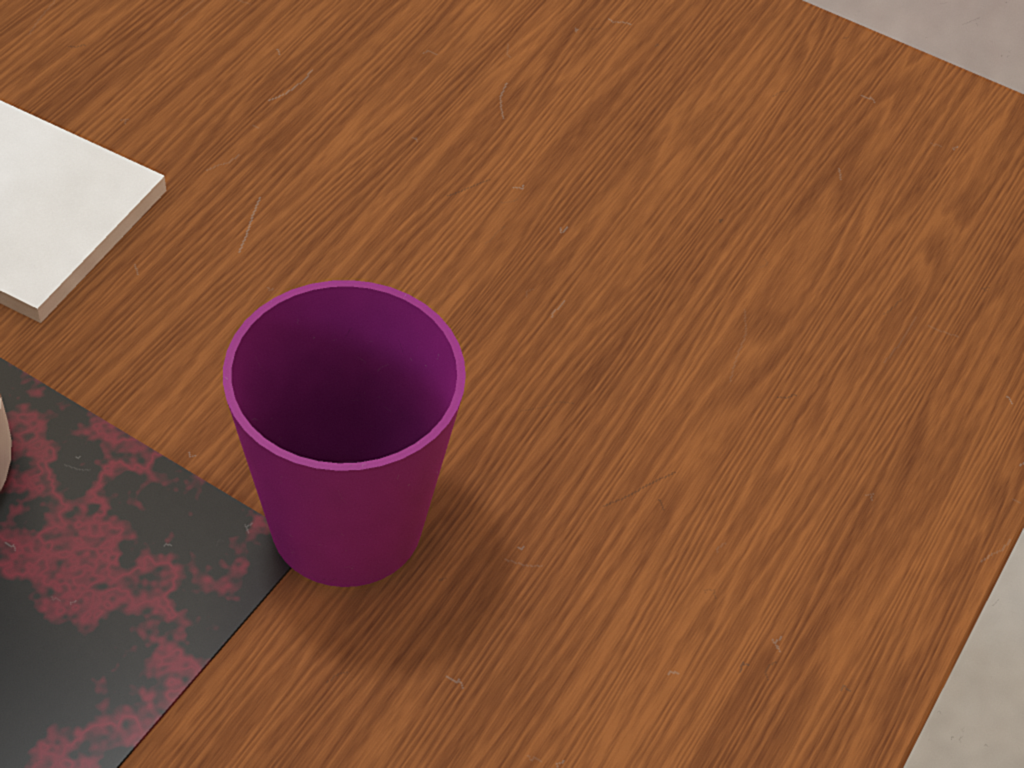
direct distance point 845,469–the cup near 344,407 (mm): 212
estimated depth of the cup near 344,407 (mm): 695
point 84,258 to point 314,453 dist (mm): 148
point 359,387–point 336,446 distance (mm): 35
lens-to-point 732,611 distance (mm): 693
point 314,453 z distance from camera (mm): 708
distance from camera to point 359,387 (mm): 687
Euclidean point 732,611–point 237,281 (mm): 262
